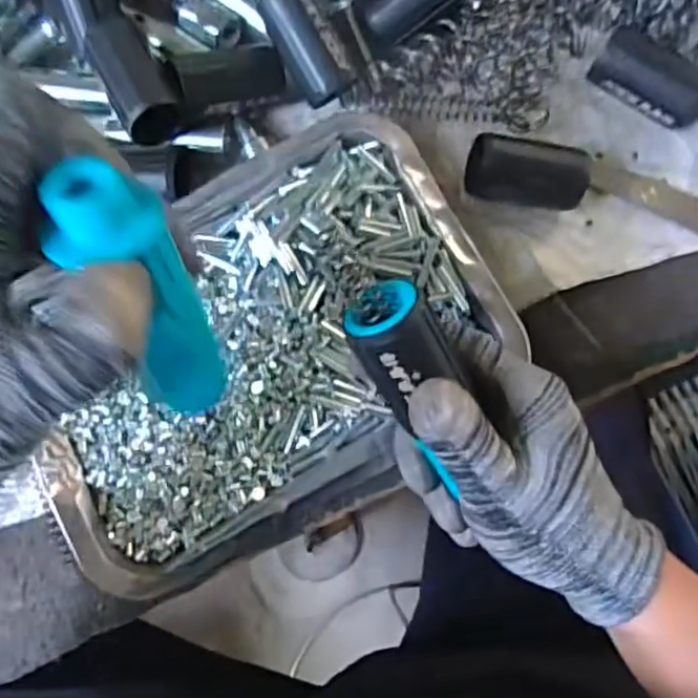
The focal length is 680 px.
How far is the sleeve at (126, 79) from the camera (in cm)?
37.1
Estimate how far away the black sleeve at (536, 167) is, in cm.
37.9
